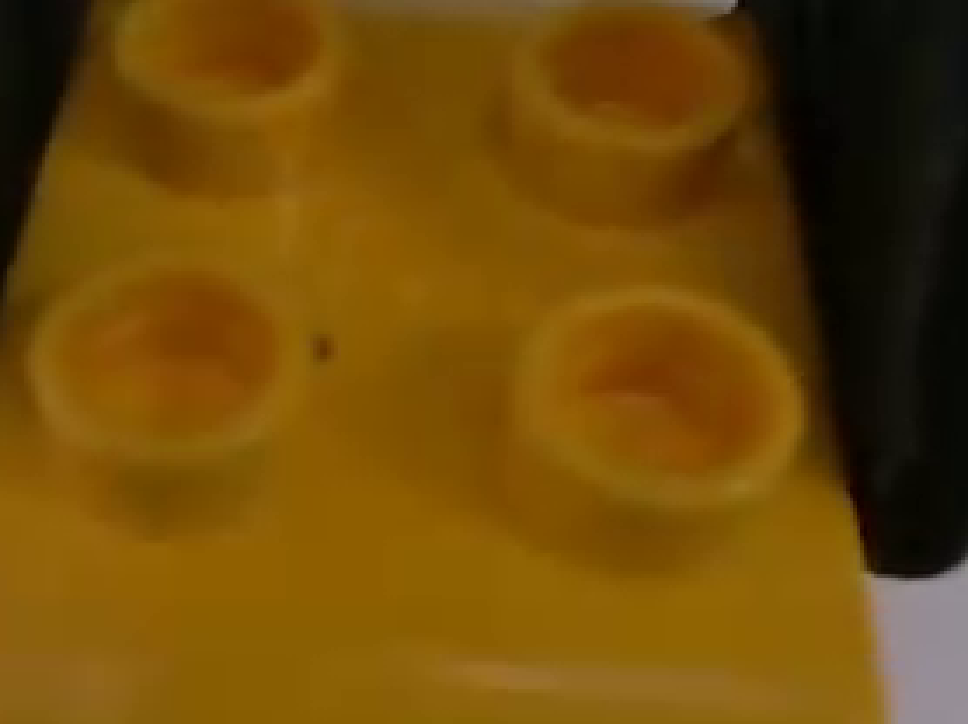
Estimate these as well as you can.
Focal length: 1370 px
Q1. Do you know how wide the studs at (659, 405) is (centimeters)?
A1. Best guess: 1.0 centimetres.

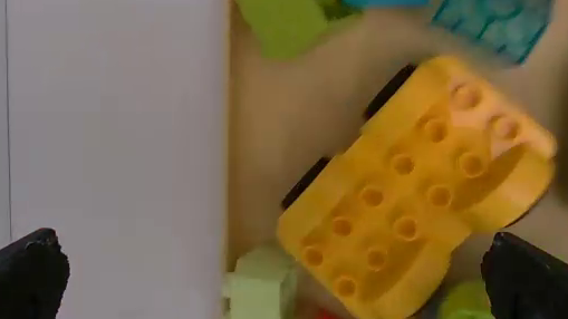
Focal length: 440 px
Q2. Do you know how wide the yellow car at (406, 183) is (centimeters)?
A2. Best guess: 5.3 centimetres.

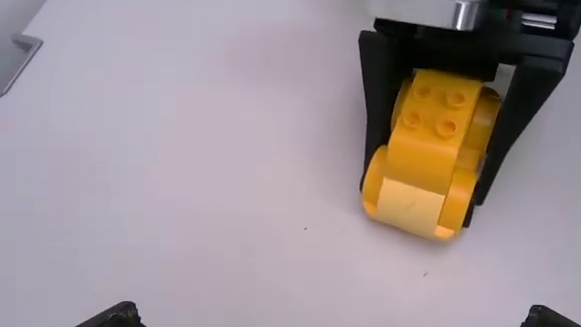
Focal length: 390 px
Q3. Do you know how wide the yellow plastic block taxi at (426, 145) is (centimeters)?
A3. Best guess: 4.9 centimetres.

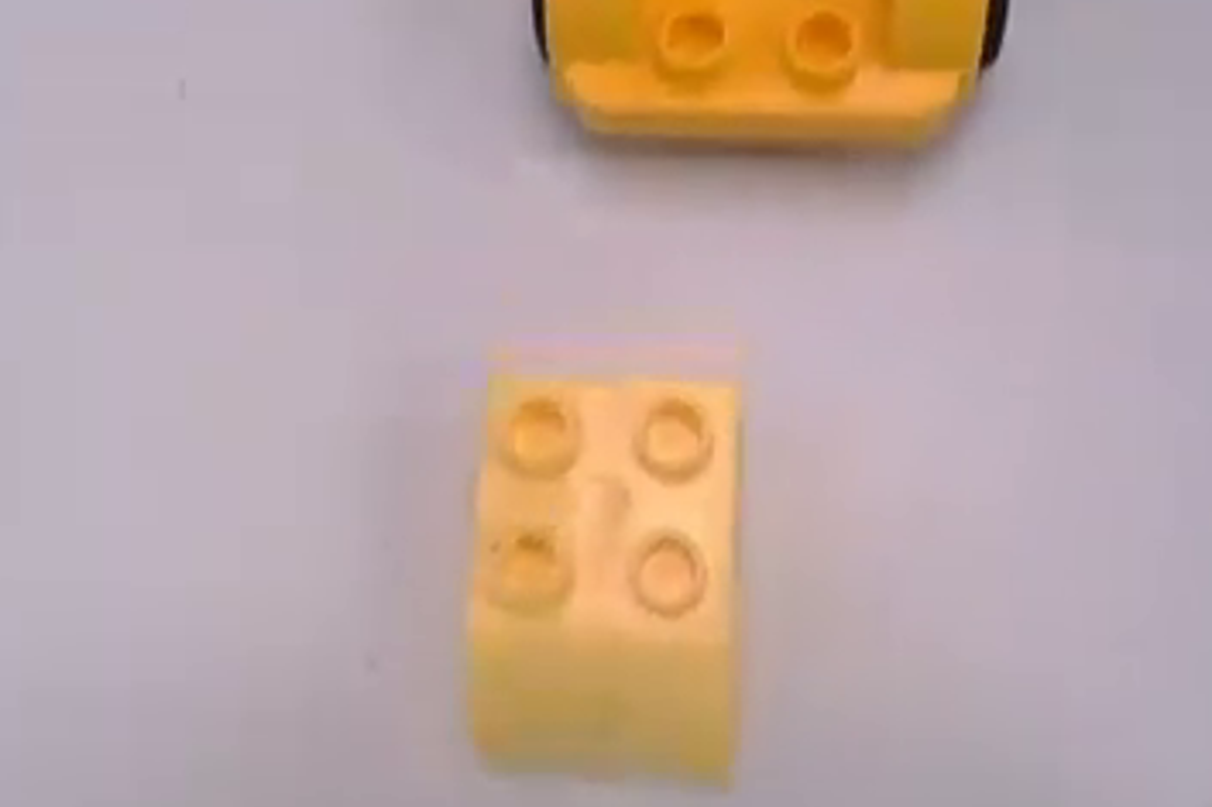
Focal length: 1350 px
Q4. Do you know how wide the yellow block at (602, 626) is (centimeters)?
A4. Best guess: 3.1 centimetres.

